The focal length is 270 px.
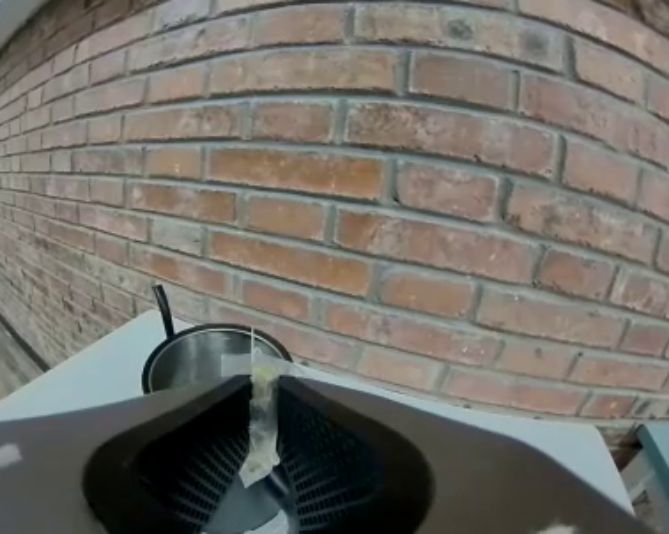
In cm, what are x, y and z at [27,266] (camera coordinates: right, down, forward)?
(-101.7, 1.4, 52.9)

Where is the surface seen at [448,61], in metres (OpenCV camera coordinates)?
(0.127, -0.204, 0.229)

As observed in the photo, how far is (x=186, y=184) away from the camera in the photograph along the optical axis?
32.6cm

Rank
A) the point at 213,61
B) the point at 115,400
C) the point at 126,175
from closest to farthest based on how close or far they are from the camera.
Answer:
the point at 115,400
the point at 213,61
the point at 126,175

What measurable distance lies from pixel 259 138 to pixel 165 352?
0.836 ft

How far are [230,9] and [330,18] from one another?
5.28 inches

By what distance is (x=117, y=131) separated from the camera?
0.316m

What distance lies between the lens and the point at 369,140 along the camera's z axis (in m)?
0.271

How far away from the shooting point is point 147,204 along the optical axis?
1.145 ft

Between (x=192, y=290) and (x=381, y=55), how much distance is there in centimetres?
41.1

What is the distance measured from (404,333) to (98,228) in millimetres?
573

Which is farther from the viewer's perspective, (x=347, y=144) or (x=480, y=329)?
(x=480, y=329)

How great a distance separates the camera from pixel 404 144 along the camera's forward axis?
26.6cm

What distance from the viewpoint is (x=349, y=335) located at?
1.155 feet

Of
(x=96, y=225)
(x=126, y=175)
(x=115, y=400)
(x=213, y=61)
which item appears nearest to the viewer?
(x=115, y=400)

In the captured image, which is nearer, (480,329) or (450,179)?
(450,179)

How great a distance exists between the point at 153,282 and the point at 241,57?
0.387 m

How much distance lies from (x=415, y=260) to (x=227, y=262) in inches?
9.64

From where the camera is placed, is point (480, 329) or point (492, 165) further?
point (480, 329)

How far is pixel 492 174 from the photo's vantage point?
0.260 meters

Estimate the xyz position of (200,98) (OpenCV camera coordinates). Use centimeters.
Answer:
(-16.6, -22.5, 28.1)

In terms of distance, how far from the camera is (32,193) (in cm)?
41.5

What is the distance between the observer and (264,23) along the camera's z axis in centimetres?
23.8
